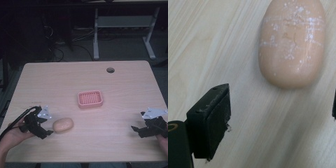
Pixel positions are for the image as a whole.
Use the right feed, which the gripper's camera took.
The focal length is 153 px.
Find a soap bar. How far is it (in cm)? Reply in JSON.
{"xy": [292, 42], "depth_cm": 12.6}
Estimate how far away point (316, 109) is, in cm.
14.3
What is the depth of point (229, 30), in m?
0.17
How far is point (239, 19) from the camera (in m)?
0.17
